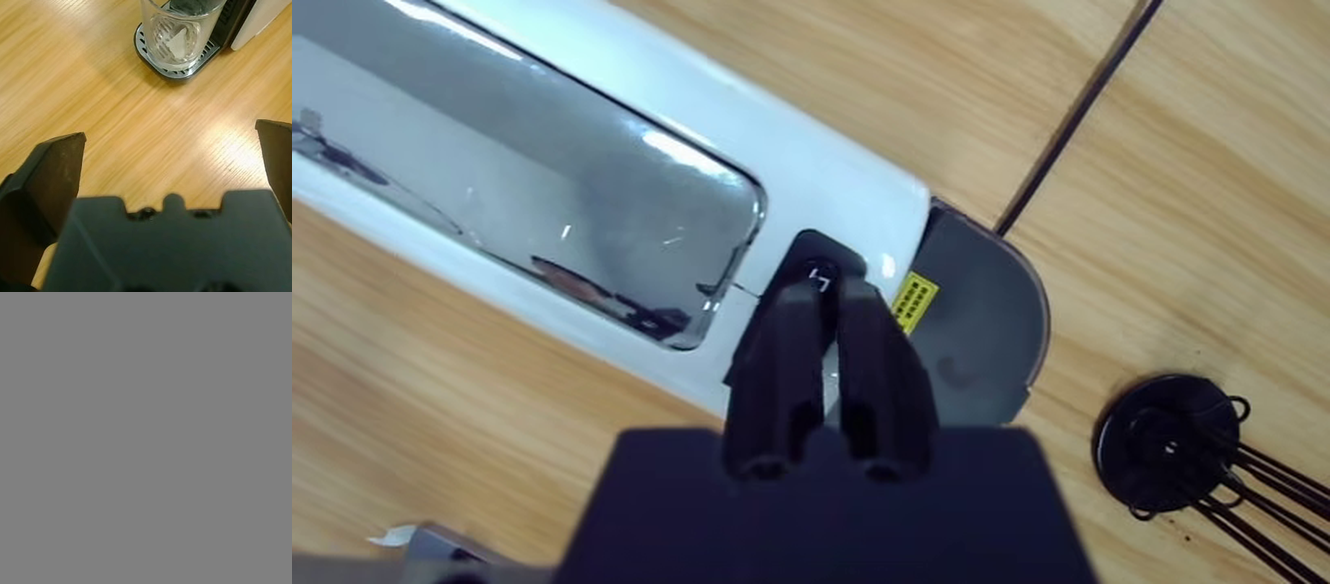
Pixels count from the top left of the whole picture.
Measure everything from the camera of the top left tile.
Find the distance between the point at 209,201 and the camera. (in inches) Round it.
10 inches
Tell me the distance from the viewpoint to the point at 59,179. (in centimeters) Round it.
10 centimeters
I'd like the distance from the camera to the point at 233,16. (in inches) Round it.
8 inches
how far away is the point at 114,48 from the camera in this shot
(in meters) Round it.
0.28 meters
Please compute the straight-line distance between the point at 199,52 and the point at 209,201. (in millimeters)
161 millimeters
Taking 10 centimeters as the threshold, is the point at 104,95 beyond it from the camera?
yes
